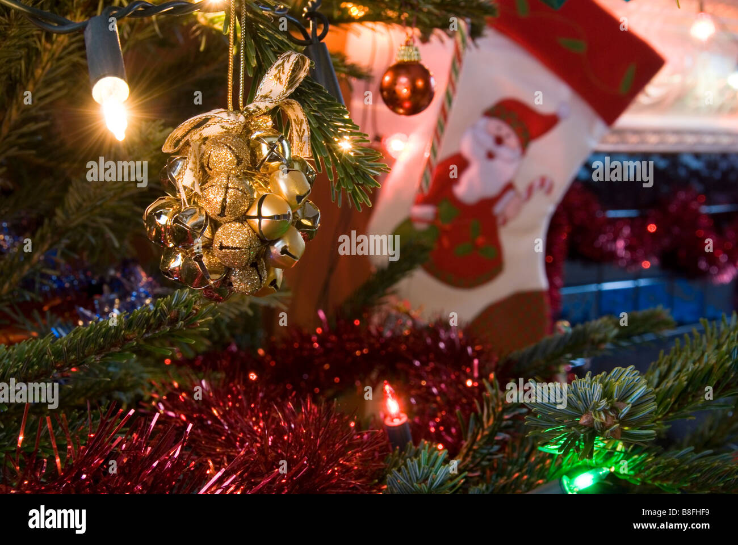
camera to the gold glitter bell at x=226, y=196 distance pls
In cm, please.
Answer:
46.5 cm from the camera.
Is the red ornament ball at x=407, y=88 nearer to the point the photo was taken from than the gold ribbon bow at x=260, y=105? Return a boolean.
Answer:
false
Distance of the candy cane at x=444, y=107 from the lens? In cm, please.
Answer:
Its depth is about 95.2 cm.
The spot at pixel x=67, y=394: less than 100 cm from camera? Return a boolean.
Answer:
true
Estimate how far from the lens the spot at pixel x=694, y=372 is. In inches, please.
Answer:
I'd say 20.6 in.
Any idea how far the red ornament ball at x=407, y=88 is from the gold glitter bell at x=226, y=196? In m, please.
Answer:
Best guess: 0.247 m.
